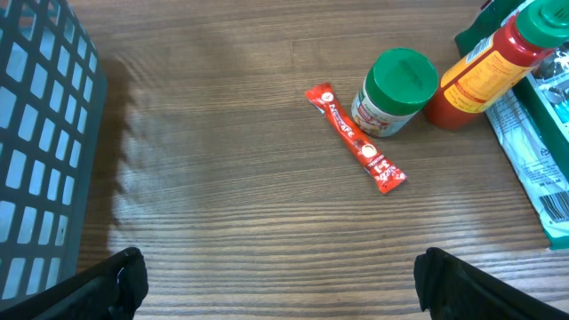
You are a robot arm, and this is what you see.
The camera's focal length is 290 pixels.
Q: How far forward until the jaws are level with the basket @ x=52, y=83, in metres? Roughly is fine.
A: ~0.17 metres.
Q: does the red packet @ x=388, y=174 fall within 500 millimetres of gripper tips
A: Yes.
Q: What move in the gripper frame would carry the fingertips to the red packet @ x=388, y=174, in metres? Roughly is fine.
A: Right 0.12 metres, then down 0.08 metres, then forward 0.21 metres.
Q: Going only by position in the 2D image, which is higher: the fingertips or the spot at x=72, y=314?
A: The fingertips.
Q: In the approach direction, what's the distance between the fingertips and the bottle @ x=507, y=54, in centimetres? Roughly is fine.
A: ~19 centimetres.
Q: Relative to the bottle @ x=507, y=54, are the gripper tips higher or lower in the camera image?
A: Lower.
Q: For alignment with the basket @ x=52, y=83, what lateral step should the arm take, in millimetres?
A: Left 197 millimetres.
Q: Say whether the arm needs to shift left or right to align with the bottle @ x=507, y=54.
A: Right.
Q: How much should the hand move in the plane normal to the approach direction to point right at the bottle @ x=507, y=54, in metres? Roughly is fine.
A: Right 0.19 metres, then up 0.05 metres.
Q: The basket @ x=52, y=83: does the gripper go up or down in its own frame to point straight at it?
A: Up.
